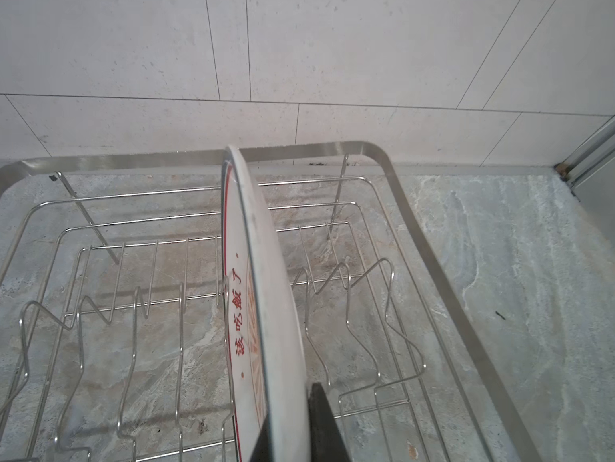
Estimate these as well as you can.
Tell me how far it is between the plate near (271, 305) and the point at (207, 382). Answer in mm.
207 millimetres.
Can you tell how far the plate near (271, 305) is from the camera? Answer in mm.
68 millimetres.
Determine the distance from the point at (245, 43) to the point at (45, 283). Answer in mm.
306 millimetres.
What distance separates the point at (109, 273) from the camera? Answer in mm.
267 millimetres.
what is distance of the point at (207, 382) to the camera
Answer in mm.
226 millimetres.
